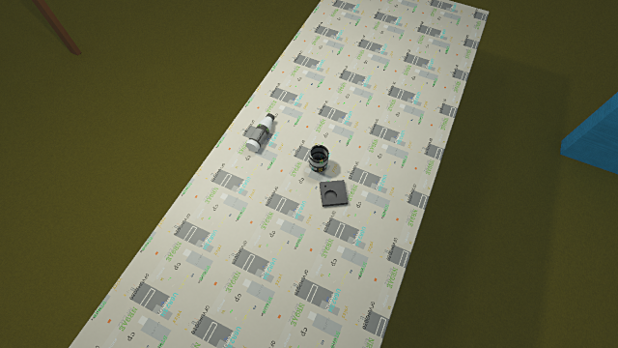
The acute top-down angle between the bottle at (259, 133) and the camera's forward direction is 22°.
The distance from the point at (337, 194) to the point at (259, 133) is 13 inches.
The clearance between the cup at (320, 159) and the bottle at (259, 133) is 7 inches.
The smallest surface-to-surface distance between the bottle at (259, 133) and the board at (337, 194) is 9 inches.
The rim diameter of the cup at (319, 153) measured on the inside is 2 inches.
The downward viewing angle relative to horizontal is 61°.
